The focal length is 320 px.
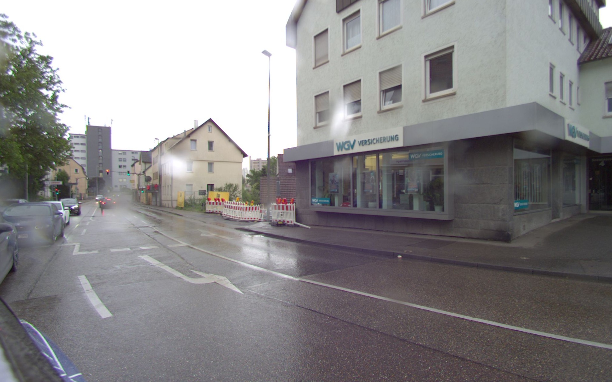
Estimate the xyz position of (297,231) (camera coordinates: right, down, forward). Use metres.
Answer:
(-0.15, 1.72, 13.62)

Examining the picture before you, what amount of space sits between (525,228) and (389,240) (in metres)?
3.89

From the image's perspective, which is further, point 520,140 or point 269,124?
point 269,124

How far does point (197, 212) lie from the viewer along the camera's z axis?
30.6m

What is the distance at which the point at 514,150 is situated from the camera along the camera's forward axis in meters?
8.88

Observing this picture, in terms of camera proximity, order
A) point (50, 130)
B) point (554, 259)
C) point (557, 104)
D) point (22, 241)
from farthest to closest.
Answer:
point (50, 130) > point (557, 104) > point (22, 241) > point (554, 259)

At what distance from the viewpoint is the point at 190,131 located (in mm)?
50907

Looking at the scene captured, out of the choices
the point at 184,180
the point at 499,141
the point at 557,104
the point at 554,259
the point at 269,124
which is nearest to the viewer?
the point at 554,259

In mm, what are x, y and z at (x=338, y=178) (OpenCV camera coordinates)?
(1622, -476, 13825)

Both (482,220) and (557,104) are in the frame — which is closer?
(482,220)

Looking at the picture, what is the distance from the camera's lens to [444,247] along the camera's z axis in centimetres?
868

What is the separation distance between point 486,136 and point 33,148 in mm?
32246

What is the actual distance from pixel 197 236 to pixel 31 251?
1291 inches

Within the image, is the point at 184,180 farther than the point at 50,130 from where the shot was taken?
Yes

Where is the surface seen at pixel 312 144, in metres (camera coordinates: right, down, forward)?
(0.50, -2.06, 14.63)

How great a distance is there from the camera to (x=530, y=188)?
1298 centimetres

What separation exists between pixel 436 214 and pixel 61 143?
98.2 feet

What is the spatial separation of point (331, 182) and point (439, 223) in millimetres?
5097

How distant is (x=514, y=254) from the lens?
291 inches

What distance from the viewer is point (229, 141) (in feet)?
146

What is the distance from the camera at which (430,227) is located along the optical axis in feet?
34.7

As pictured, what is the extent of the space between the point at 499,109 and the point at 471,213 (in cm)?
296

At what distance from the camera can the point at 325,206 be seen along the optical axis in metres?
14.1
